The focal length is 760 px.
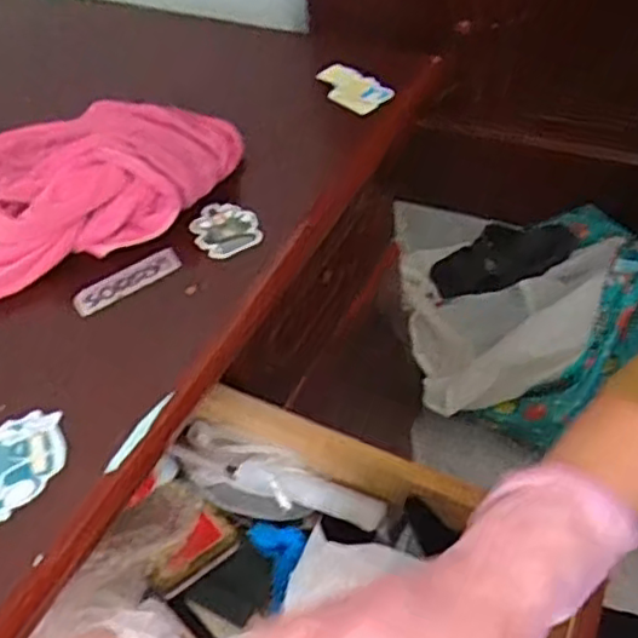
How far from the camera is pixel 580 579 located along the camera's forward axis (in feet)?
1.160

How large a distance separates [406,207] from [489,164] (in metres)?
0.204

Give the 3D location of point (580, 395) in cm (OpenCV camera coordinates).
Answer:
(42.5, 12.4, 119.8)

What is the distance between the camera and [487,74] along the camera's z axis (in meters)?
1.422

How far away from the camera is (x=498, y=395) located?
1259mm

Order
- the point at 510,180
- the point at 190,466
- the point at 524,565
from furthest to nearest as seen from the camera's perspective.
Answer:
1. the point at 510,180
2. the point at 190,466
3. the point at 524,565

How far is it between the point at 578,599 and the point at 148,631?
26.7 centimetres

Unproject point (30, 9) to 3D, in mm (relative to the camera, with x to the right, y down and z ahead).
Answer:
(-301, -325, 834)

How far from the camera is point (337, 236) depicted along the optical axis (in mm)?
699

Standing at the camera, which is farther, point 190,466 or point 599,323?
point 599,323

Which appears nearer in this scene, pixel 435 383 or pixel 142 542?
pixel 142 542

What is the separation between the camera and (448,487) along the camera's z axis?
0.544 meters

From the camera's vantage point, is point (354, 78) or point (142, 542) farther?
point (354, 78)

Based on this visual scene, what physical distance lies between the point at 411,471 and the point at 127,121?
32.7 centimetres

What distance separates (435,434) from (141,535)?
2.760 ft

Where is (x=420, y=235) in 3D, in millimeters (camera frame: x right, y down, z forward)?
(219, -178, 1619)

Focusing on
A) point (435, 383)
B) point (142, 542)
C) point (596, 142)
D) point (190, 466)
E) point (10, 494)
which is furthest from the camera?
point (596, 142)

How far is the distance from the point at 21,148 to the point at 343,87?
0.268m

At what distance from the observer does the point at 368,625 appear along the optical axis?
32.9 cm

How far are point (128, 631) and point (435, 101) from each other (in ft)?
4.018

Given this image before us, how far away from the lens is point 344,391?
1.283 m

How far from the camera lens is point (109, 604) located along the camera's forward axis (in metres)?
0.487

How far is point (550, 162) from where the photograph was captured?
1532mm
